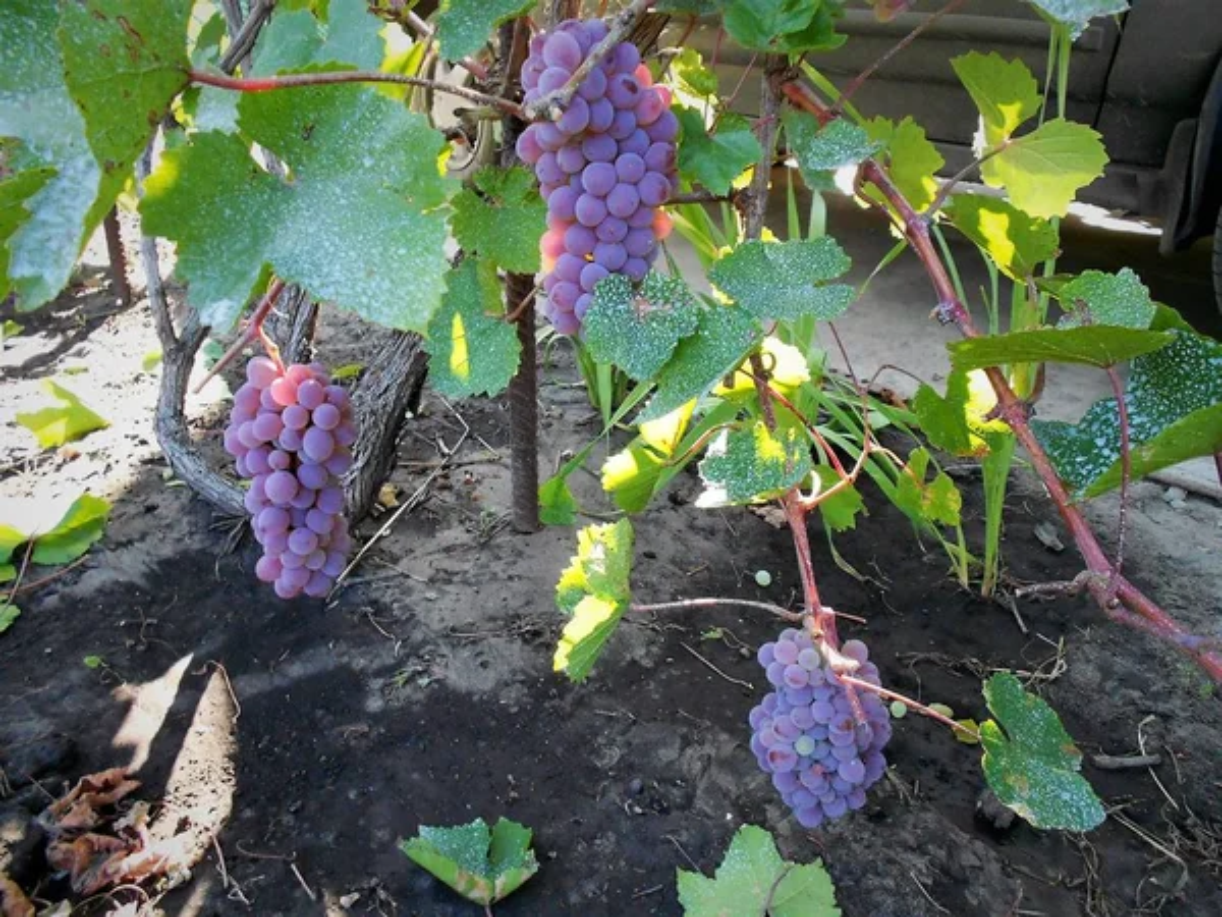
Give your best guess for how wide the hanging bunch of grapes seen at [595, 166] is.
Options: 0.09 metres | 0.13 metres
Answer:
0.09 metres
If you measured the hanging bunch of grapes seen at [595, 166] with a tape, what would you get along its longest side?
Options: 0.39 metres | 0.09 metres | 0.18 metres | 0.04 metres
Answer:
0.18 metres
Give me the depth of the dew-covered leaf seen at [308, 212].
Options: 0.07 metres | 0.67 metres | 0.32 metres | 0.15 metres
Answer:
0.67 metres
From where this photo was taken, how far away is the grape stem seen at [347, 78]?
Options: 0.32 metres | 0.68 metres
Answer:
0.68 metres
